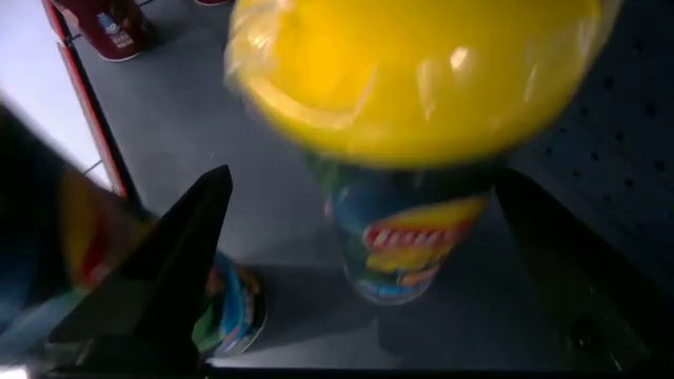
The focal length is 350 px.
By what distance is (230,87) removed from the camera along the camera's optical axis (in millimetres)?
340

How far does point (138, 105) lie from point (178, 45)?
0.09 m

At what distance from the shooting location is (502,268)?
23.5 centimetres

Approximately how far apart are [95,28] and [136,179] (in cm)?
16.7

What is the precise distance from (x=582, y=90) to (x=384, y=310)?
0.611 feet

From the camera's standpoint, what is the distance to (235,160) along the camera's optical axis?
0.30m

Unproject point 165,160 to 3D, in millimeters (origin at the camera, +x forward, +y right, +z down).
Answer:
(308, -151, -27)

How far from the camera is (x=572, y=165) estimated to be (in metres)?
0.25

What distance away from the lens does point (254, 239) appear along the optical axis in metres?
0.27

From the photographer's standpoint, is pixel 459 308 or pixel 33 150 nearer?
pixel 33 150

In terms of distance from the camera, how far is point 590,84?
8.06 inches

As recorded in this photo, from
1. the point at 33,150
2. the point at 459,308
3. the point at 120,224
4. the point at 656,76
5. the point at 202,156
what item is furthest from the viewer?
the point at 202,156

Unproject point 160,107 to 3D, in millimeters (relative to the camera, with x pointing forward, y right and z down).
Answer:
(337, -171, -81)

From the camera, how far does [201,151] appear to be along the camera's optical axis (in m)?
0.31

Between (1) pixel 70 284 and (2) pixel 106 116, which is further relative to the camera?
(2) pixel 106 116

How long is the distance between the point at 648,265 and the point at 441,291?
0.14 meters

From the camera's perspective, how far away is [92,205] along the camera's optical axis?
10.5 centimetres
